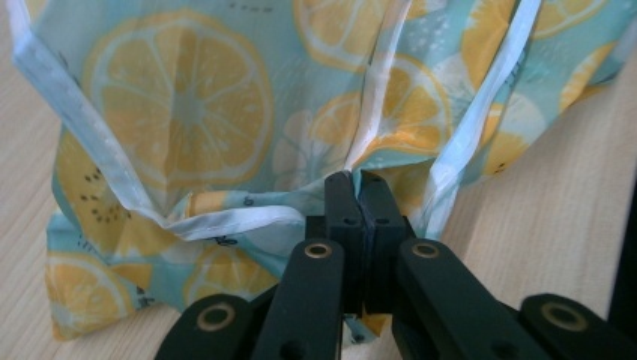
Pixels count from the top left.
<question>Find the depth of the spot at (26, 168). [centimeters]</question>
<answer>It's roughly 19.2 cm from the lens.</answer>
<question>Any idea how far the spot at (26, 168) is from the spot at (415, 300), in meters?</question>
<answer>Straight line: 0.234 m.</answer>
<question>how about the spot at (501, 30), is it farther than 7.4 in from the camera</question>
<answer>no</answer>
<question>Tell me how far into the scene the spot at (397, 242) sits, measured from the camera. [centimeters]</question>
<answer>7.9 cm.</answer>
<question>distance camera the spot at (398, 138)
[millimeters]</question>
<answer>Somewhere near 102 mm.</answer>
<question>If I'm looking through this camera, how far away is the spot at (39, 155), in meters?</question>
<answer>Estimated at 0.194 m.</answer>
